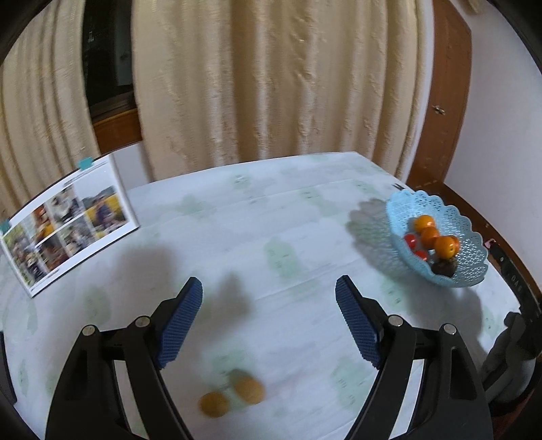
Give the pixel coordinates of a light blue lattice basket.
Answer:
(467, 237)

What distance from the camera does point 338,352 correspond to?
178 mm

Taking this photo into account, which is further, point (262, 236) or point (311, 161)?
point (311, 161)

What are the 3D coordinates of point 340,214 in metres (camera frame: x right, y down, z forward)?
(0.123, -0.015, 0.347)

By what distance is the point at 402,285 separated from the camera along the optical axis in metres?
0.234

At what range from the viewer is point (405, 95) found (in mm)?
656

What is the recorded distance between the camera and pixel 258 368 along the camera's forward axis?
16.8cm

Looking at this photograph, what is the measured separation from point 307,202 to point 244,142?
399 millimetres

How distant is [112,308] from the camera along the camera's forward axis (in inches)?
7.85

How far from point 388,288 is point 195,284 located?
24.2 centimetres

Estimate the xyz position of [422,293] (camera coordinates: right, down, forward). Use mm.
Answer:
(215, 99, 220)

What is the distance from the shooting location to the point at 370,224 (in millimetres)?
329

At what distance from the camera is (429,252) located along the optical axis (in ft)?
0.889

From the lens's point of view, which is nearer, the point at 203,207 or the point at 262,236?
the point at 262,236

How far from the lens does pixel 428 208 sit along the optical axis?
31.6 cm

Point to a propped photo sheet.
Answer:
(71,219)

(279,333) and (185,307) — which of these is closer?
(185,307)

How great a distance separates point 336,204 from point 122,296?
378 millimetres

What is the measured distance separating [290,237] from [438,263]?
0.236 metres
